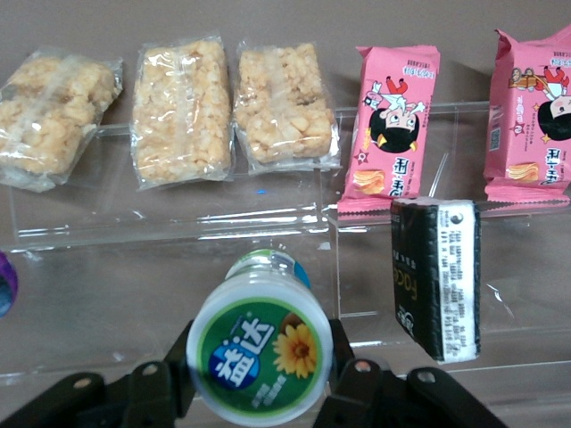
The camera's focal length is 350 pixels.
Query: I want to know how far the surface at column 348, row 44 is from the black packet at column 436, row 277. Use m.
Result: 0.218
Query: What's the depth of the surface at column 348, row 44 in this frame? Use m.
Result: 0.288
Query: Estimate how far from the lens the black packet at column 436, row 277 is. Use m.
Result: 0.155
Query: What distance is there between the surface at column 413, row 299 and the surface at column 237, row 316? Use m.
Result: 0.095
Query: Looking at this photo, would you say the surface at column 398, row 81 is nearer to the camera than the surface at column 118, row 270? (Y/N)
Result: Y
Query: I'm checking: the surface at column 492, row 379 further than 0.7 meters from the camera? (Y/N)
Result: N
